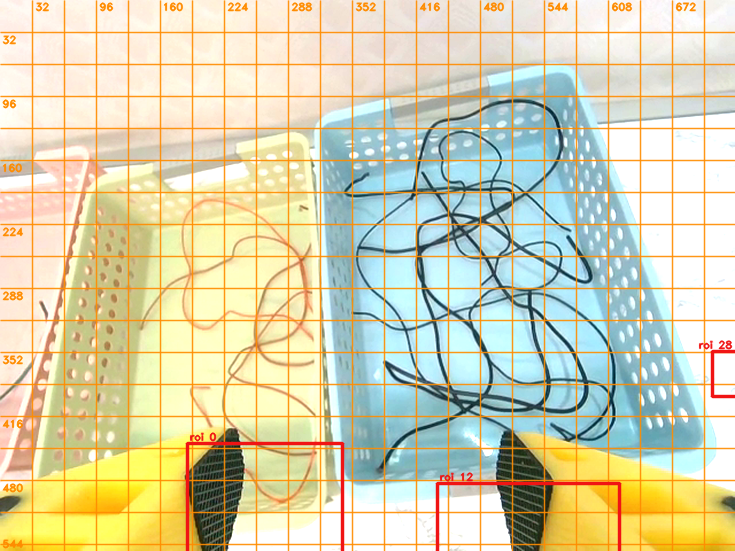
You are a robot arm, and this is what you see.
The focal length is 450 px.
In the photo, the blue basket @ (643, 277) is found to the right of the gripper.
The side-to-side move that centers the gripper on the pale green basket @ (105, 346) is 23.1 centimeters to the left.
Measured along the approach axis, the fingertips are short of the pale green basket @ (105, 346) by 25.6 centimeters.
